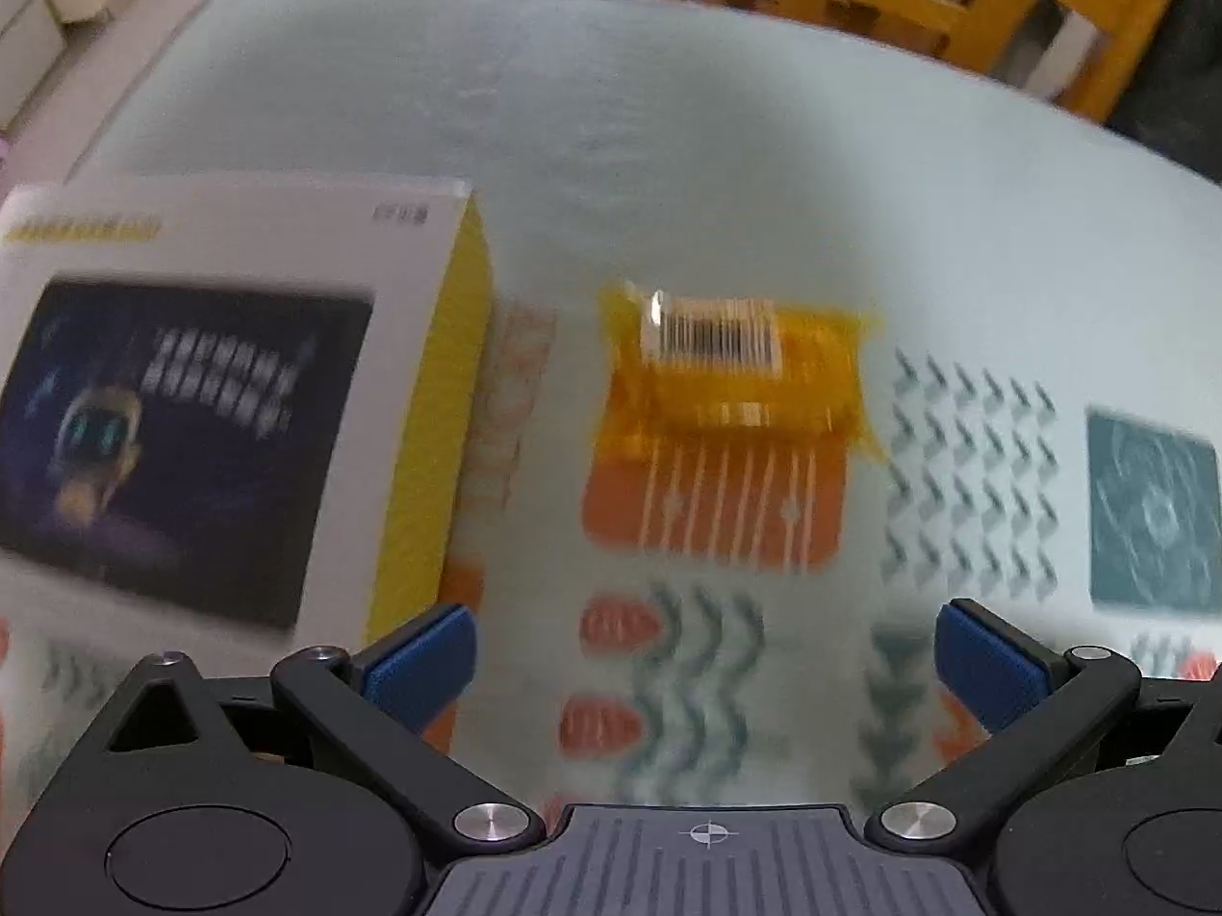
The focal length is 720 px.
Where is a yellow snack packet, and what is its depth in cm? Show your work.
Position in the image: (697, 366)
Endpoints: (612, 371), (858, 378)
Size in pixels = √((858 − 612)² + (378 − 371)²) = 246 px
Actual size ≈ 9.4 cm
Distance = focal length × actual size ÷ size in pixels = 720 × 9.4 ÷ 246 = 27.5 cm
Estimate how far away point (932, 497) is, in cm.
29.4
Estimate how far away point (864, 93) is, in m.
0.381
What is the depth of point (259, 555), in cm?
17.5
